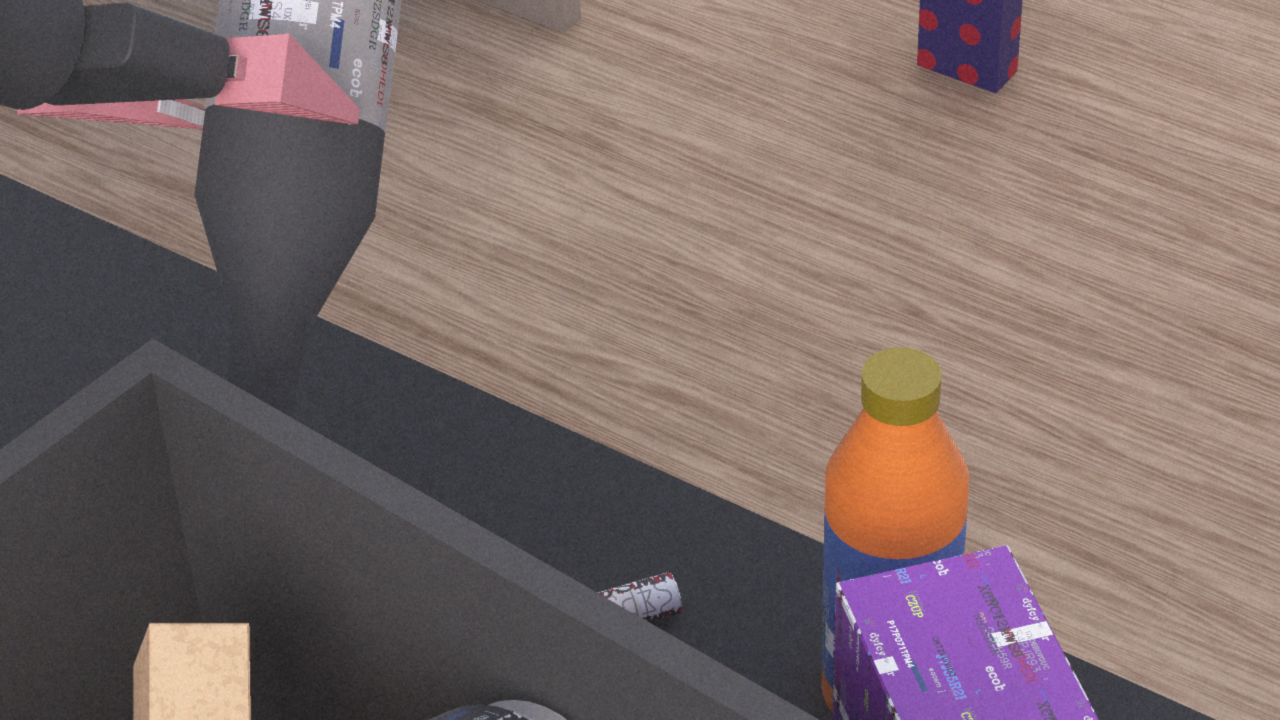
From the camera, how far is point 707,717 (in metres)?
0.866

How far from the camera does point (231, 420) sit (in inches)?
37.85

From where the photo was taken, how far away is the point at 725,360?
2.534 meters

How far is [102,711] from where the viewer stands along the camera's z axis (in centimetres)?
104.0

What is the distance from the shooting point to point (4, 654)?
3.214ft

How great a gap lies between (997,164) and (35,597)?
1.872 m

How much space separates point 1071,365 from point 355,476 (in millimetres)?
1653

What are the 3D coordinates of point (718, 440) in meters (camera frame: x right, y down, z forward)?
(0.070, 0.072, 2.455)

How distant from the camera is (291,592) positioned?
3.296ft

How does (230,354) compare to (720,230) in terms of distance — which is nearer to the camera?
(230,354)

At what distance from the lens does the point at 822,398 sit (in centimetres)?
249.2

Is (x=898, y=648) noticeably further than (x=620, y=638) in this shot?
Yes

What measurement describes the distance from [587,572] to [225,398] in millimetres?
277

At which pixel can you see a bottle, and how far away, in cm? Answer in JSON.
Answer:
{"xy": [293, 185], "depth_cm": 111.5}

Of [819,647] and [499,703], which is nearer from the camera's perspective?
[499,703]

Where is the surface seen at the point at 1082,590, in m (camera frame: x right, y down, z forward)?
(0.372, 0.194, 2.305)

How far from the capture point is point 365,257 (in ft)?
8.735

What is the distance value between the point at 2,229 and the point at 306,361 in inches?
7.74
